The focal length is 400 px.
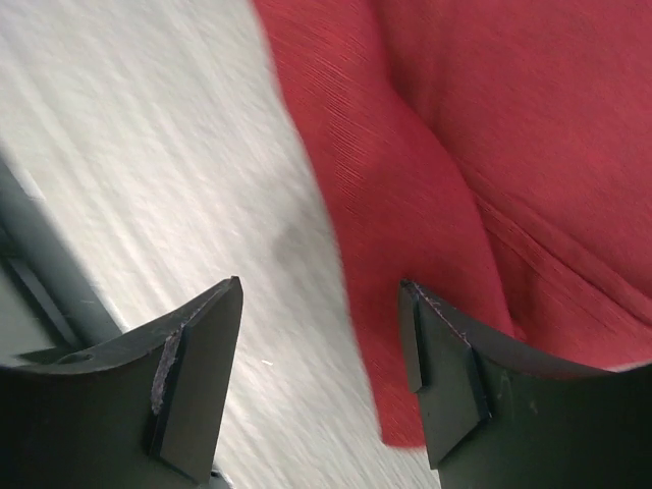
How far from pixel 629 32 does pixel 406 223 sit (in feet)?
0.38

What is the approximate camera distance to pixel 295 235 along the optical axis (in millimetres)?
184

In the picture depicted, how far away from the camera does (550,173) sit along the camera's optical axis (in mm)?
165

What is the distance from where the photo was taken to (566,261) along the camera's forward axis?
165mm

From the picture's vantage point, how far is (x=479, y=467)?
78 mm

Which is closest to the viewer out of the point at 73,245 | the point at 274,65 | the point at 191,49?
the point at 274,65

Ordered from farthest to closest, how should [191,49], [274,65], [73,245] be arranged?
[73,245] → [191,49] → [274,65]

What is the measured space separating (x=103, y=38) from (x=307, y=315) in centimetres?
15.5

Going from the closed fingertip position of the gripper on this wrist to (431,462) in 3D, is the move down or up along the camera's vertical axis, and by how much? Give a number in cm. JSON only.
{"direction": "down", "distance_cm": 4.3}

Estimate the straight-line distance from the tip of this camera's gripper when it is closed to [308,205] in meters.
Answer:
0.05

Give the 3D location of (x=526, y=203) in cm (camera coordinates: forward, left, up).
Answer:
(16.8, -8.4, 1.7)

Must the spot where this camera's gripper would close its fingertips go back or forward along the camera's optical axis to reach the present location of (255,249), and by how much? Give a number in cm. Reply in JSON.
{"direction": "forward", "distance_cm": 3.8}

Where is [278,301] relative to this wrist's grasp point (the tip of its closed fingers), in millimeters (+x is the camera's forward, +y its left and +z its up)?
(42, 21, -9)

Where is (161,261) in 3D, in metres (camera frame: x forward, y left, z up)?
(0.193, 0.081, -0.008)

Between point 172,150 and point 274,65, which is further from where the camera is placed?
point 172,150

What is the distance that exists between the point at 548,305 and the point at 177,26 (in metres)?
0.19

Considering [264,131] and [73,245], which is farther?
[73,245]

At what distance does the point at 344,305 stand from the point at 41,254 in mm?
156

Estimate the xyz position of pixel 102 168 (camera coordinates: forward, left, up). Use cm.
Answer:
(18.7, 10.6, 3.6)

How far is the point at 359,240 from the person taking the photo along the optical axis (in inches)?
5.76

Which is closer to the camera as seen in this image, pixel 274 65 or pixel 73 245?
pixel 274 65

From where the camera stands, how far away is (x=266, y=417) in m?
0.20

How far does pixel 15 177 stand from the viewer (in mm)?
193

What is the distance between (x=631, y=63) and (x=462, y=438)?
160 millimetres

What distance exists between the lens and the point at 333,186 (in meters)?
0.15

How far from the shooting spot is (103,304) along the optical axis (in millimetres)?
202

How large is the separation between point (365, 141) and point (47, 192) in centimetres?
15.9
